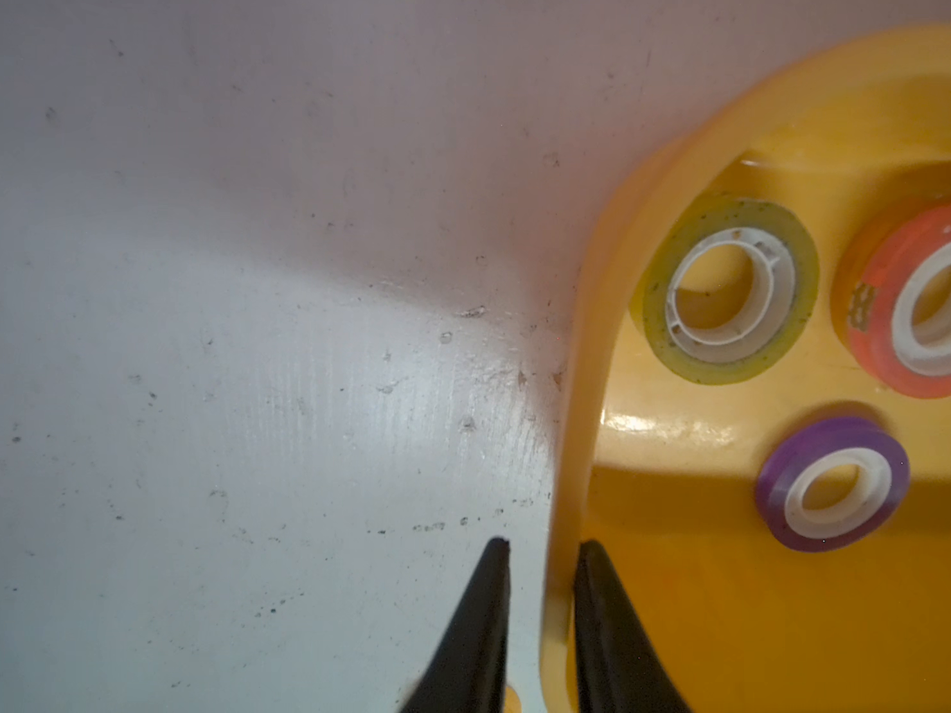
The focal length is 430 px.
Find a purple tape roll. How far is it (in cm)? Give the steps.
Pixel: (840, 441)
Edges: (767, 523), (897, 443)
Size in the image = sqrt((897 - 767)^2 + (523 - 443)^2) = 153 px
Actual size ≈ 5.4 cm
Distance from the camera = focal length * actual size / size in the image = 430 * 5.4 / 153 = 15.2 cm
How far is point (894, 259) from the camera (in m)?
0.12
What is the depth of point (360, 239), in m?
0.12
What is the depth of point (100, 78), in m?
0.11
